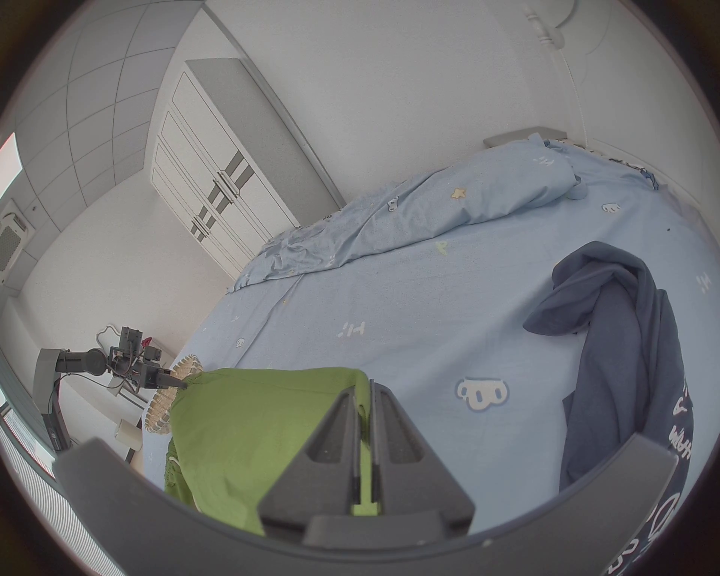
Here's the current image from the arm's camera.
range to the spot at pixel x=446, y=119	87.7 cm
distance from the spot at pixel x=257, y=321 to the spot at pixel x=438, y=147	138.0 cm
measured depth of the spot at pixel x=426, y=427	16.2 cm
the spot at pixel x=518, y=299 depth estimate	20.1 cm
the spot at pixel x=523, y=221 camera distance	28.4 cm
